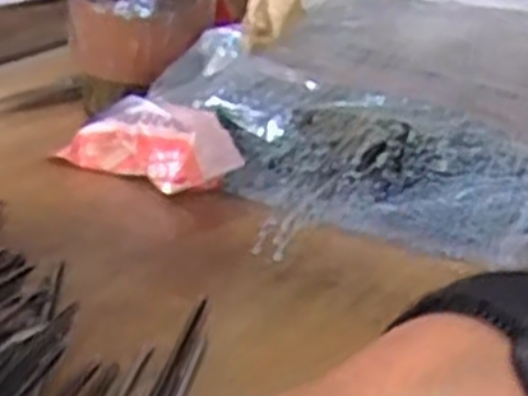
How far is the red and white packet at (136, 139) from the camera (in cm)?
52.2
